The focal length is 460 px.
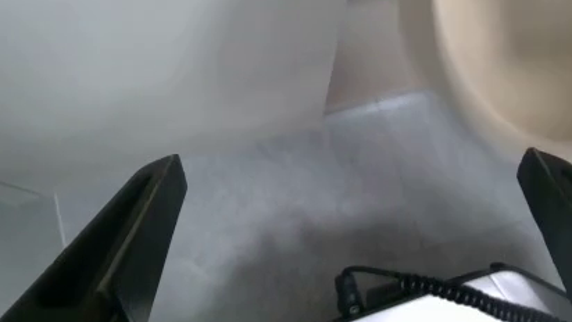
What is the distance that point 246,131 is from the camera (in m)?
0.61

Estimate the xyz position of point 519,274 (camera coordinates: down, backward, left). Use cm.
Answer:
(12.9, -49.1, -26.7)

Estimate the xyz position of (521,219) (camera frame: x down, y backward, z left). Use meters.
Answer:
(0.099, -0.731, -0.396)

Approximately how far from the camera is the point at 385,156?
75.2cm

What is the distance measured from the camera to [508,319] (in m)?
0.46

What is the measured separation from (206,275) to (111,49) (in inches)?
17.67

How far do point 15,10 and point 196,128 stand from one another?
0.30 m

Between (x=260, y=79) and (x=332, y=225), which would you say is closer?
(x=260, y=79)

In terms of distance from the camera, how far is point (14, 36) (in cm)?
28.9

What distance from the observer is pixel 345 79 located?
63.1 centimetres

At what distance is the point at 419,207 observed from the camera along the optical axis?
0.73 m

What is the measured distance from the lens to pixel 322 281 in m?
0.71

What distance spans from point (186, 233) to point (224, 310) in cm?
13.2

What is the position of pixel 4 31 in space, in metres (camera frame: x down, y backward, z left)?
(-0.075, -0.279, 0.163)

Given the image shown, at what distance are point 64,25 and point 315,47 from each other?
0.21 m

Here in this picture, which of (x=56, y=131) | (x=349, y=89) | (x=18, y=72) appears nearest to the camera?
(x=18, y=72)

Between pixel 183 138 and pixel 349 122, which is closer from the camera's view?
pixel 183 138

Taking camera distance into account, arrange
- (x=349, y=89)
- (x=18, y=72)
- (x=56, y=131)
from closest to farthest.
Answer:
(x=18, y=72) < (x=56, y=131) < (x=349, y=89)

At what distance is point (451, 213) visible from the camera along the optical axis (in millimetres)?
734

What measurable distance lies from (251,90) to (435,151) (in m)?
0.40

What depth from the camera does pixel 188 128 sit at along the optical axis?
546 mm

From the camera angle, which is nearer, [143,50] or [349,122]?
[143,50]

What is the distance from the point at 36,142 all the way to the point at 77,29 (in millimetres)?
206
